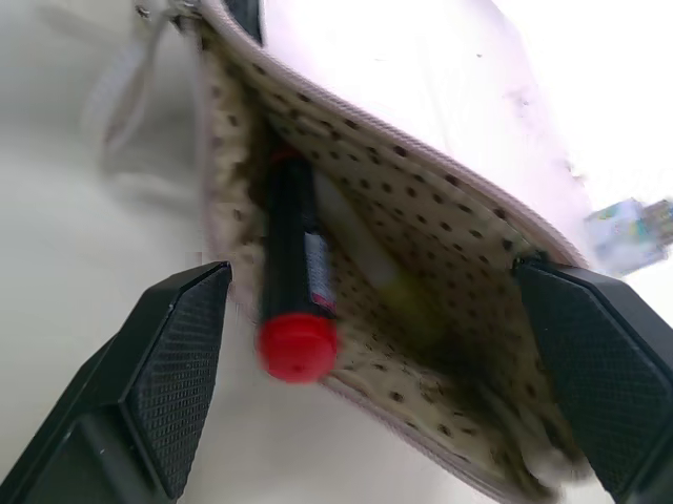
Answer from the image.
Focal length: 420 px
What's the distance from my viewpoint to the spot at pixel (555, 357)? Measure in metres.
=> roughly 0.083 m
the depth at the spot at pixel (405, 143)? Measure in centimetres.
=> roughly 10.5 cm
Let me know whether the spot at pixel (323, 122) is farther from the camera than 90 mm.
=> yes
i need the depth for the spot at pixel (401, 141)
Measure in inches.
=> roughly 4.1 in
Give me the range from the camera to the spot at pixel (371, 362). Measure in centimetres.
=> roughly 12.8 cm
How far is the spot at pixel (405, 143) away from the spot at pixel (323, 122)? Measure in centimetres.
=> roughly 2.7 cm
